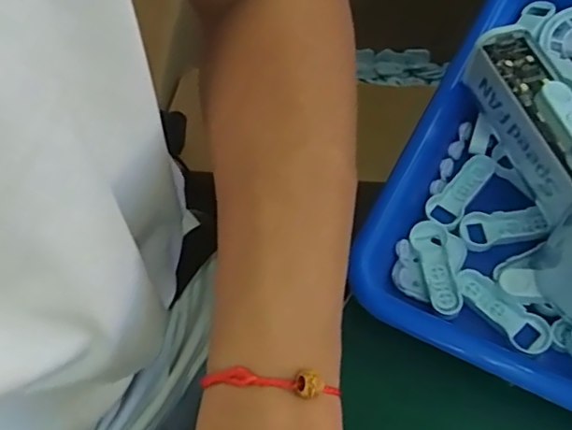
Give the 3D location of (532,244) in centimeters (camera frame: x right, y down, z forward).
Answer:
(12.3, 1.5, 29.2)

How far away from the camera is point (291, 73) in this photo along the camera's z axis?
0.224 m

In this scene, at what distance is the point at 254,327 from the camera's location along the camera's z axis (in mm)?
204

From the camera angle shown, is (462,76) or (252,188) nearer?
(252,188)

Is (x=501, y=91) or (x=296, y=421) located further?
(x=501, y=91)

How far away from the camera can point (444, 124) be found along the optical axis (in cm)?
32.0

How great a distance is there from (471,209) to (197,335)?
0.614 feet

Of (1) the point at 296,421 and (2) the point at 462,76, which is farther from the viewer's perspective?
(2) the point at 462,76

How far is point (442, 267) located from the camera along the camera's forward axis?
11.38 inches

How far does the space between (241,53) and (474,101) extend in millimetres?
158

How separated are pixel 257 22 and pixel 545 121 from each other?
0.141 m

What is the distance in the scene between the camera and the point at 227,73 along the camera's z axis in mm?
224

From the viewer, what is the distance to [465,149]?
325mm

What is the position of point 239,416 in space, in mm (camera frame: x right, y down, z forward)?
(-15, 67, 196)

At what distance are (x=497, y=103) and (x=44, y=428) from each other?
0.830ft

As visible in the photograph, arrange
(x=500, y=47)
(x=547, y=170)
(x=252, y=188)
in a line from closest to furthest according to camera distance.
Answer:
(x=252, y=188)
(x=547, y=170)
(x=500, y=47)

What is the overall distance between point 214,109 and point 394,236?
0.121 meters

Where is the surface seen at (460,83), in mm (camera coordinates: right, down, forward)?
(95, -72, 320)

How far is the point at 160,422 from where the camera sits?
33.5cm

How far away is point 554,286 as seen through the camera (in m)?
0.266

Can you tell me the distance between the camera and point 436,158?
31.8 cm

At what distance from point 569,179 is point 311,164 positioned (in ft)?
0.389

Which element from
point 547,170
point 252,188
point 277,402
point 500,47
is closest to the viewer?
point 277,402
